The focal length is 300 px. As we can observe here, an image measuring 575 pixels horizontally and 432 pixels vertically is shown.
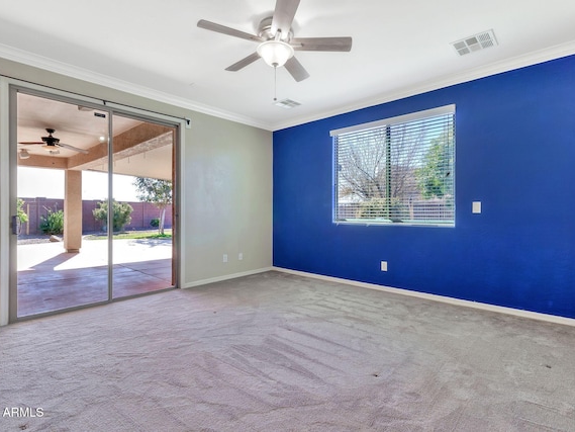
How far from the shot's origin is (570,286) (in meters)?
2.88

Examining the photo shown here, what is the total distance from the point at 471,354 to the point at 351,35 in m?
2.92

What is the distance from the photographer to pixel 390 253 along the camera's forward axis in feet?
13.7

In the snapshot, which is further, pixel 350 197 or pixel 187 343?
pixel 350 197

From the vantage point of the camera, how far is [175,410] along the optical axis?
172cm

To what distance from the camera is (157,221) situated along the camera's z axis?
460 centimetres

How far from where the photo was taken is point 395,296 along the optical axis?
154 inches

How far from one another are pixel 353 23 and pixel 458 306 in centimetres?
326

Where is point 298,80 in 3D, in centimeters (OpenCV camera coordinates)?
(11, -135, 296)

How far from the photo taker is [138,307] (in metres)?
3.60

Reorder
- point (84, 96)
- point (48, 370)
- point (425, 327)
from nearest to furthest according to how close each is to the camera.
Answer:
1. point (48, 370)
2. point (425, 327)
3. point (84, 96)

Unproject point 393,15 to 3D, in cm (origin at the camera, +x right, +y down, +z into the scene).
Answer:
(88, -166, 244)

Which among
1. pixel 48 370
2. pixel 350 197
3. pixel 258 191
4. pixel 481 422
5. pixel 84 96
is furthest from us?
pixel 258 191

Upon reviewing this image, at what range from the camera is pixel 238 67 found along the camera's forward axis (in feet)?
9.06

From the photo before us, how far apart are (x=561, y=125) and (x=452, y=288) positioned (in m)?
2.07

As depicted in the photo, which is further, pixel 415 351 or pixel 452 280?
pixel 452 280

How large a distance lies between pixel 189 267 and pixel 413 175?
3476mm

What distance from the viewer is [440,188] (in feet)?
12.3

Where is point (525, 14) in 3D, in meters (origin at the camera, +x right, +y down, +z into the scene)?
(1.97, -1.66, 2.41)

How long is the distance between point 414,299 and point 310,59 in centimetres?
313

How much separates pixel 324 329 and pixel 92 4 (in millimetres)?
3374

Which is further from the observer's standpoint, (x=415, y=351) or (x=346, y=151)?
(x=346, y=151)

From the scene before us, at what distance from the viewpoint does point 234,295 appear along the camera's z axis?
400 centimetres
